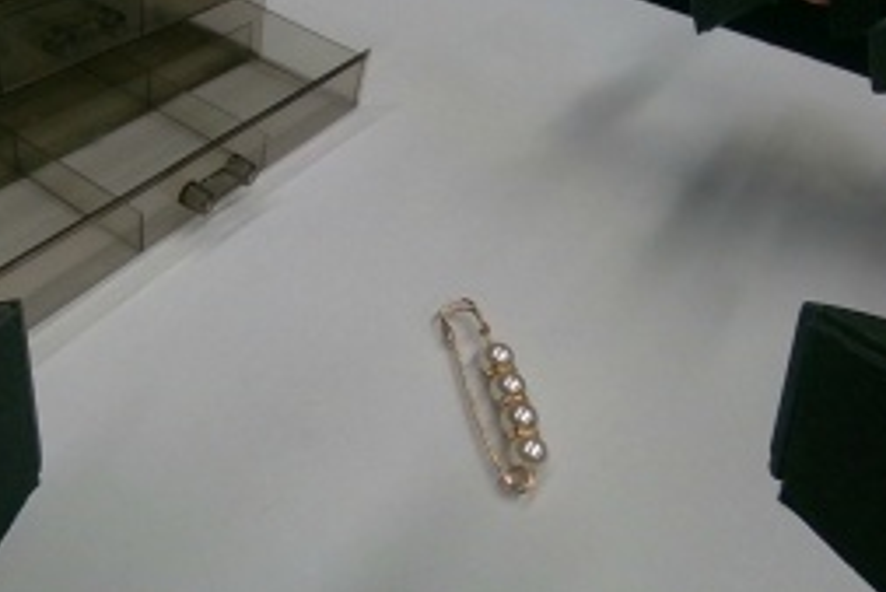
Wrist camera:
Query: Tell me the distance from the camera to the pearl hair pin at pixel <520, 436>. Reply in plain English.
Result: The camera is 23.1 centimeters from the pearl hair pin at pixel <520, 436>.
Query: What distance is the drawer at pixel <5, 204> from the camera at? Reply in plain English.
Result: I'd say 28.4 centimeters.
Query: the pearl hair pin at pixel <520, 436> how wide
Reply in plain English.
Result: About 1.9 centimeters across.
Query: Using depth, how far is the pearl hair pin at pixel <520, 436> from the drawer at pixel <5, 204>? Reply in plain English.
Result: Approximately 20.2 centimeters.
